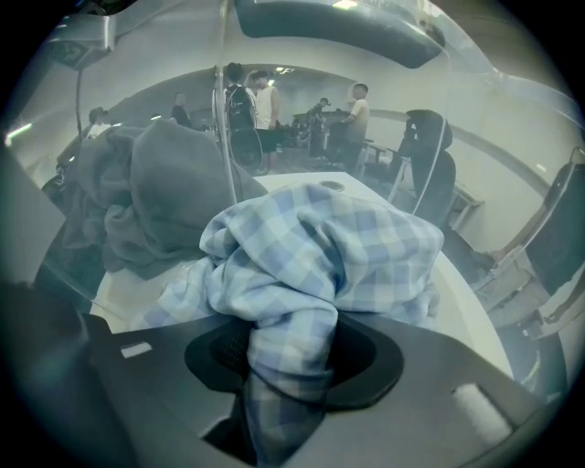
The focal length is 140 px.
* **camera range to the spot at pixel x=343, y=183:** 14.7 inches
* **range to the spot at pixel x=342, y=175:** 16.6 inches
